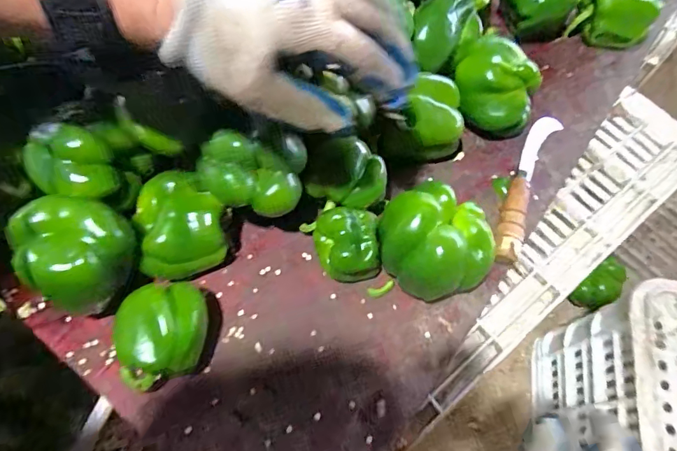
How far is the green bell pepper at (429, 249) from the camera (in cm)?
39.7
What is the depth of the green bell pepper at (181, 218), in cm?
41.0
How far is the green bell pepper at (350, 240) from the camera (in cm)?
40.8
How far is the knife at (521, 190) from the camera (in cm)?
45.6
